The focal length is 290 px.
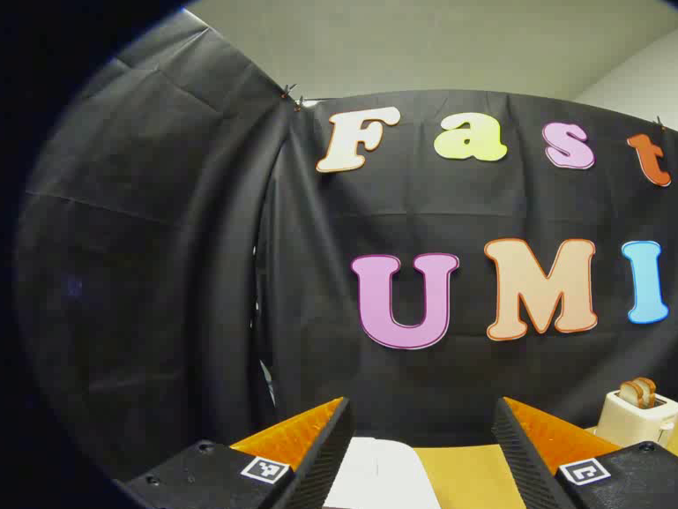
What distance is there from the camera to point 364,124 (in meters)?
0.92

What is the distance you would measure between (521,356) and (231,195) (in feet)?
3.09

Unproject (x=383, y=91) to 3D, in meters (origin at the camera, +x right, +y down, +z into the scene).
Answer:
(0.122, -0.760, 0.976)

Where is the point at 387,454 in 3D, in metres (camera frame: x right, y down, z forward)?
(0.042, 0.309, 0.293)

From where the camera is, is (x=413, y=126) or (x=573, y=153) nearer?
(x=573, y=153)

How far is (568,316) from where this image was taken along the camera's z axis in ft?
1.75

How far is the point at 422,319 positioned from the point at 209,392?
622mm

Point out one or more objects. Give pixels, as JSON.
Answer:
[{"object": "yellow wooden tabletop", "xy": [480, 495]}]

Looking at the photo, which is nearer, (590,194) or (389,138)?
(590,194)

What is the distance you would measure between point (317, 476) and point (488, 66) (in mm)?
2305

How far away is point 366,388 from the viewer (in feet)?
2.25

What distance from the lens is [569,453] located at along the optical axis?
0.05 metres

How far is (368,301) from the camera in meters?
0.74

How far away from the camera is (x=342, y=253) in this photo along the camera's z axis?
818 millimetres

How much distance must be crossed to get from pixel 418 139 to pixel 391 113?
182 millimetres

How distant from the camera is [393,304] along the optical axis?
73.1 cm

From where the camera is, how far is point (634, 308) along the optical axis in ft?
1.42

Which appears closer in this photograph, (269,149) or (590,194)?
(590,194)
